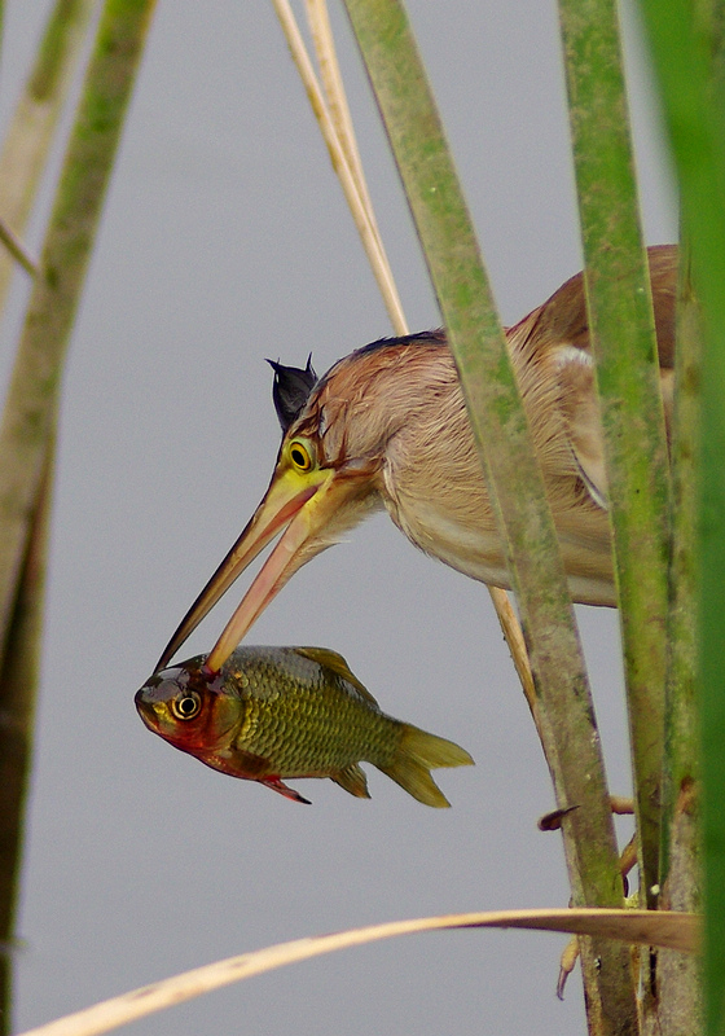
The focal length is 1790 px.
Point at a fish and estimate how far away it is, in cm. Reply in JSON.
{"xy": [290, 721], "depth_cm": 48.6}
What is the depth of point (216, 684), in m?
0.486
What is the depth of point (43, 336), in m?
0.471
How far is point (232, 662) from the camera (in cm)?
49.4
